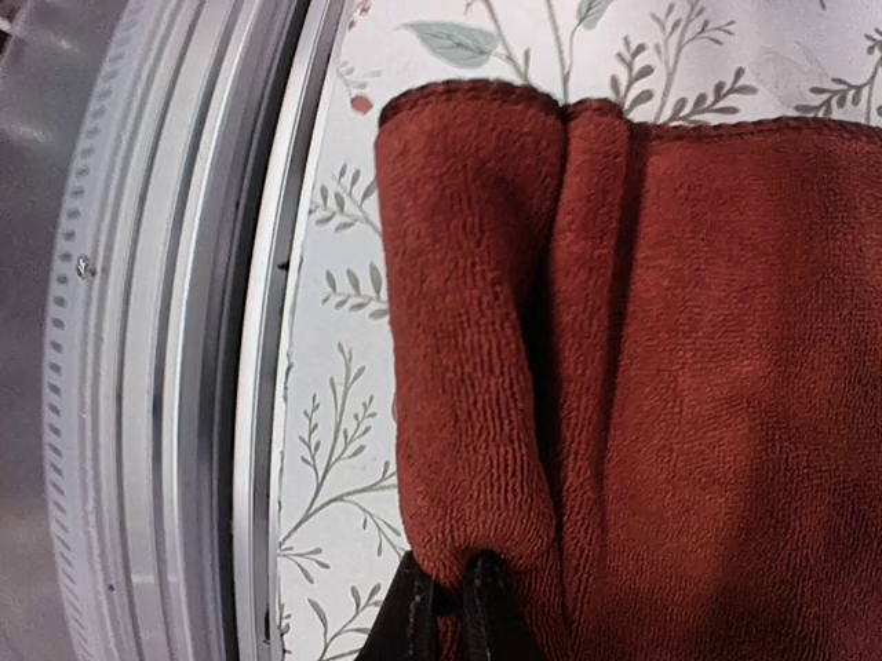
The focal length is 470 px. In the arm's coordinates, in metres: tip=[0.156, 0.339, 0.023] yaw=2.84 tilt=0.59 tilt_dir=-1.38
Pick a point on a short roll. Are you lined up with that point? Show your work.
Short roll: at (469, 344)
Where the gripper would land: (449, 567)
Gap right in the picture ≈ 0.009 m
Gap up in the picture ≈ 0.048 m
Picture right, in the arm's axes = (cos(yaw), sin(yaw)) = (cos(2.84), sin(2.84)) = (-0.955, 0.297)
Picture up, in the arm's axes = (-sin(yaw), cos(yaw)) = (-0.297, -0.955)
Move = gap right × picture right + gap up × picture up = 0.009 × (-0.955, 0.297) + 0.048 × (-0.297, -0.955) = (-0.023, -0.043) m
New position = tip + move = (0.156, 0.339) + (-0.023, -0.043) = (0.133, 0.296) m
Distance to move = √((-0.023)² + (-0.043)²) = 0.049 m
Lined up (within 0.02 m)? 0.049 ≥ 0.02, so no
